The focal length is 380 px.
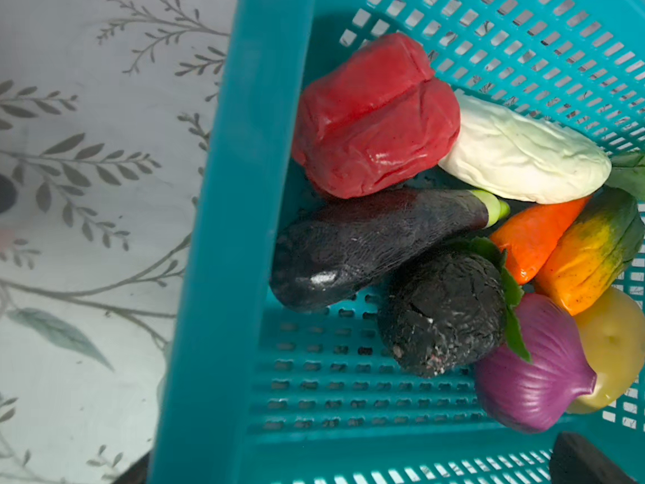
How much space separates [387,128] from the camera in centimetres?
15.6

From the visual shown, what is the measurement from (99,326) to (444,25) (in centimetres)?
19.5

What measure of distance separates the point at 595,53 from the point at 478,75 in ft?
0.199

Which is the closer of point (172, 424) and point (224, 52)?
point (172, 424)

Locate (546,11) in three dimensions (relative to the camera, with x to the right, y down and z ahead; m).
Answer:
(0.104, -0.100, 0.161)

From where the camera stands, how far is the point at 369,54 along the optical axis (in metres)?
0.161

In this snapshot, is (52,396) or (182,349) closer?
(182,349)

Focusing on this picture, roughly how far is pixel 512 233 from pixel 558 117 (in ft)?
0.266

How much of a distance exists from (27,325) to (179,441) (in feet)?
0.391

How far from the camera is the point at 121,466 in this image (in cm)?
17.2

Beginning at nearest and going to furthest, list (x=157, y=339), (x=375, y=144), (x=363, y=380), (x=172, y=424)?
(x=172, y=424) → (x=375, y=144) → (x=157, y=339) → (x=363, y=380)

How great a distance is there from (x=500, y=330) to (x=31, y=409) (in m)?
0.199

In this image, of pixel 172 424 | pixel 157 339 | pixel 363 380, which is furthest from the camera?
pixel 363 380

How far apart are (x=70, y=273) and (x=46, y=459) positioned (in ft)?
0.223

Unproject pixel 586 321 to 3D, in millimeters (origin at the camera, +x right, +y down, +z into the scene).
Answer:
(178, 50, 231)

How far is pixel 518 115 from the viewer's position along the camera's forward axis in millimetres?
205

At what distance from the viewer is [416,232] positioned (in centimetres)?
17.1

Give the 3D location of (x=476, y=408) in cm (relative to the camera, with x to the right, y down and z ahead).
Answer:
(10.0, 10.1, 23.3)

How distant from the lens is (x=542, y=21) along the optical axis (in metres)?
0.165

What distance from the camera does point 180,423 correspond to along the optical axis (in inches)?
3.04

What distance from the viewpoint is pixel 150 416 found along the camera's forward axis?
176 mm

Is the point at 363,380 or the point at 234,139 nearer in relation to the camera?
the point at 234,139

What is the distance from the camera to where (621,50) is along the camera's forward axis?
176 mm
